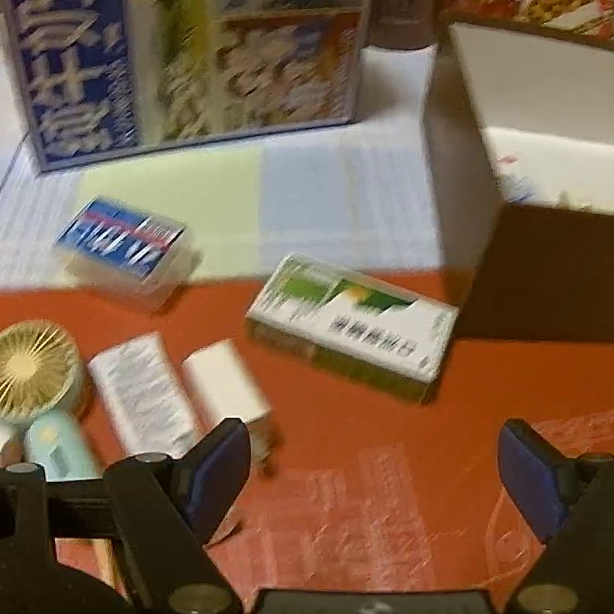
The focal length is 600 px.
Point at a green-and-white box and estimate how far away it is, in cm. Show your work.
Position in the image: (351, 326)
Edges: (260, 291), (443, 357)
Size in pixels = sqrt((443 - 260)^2 + (357 - 291)^2) = 195 px
Actual size: about 11.5 cm
Depth = focal length * actual size / size in pixels = 600 * 11.5 / 195 = 35.4 cm
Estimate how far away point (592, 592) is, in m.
0.061
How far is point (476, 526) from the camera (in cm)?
30.2
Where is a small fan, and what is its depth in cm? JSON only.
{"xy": [26, 378], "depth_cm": 28.1}
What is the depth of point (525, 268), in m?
0.334
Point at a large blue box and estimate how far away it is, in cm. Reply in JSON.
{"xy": [188, 11], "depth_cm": 37.1}
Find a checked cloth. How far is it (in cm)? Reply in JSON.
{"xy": [312, 195], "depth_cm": 45.2}
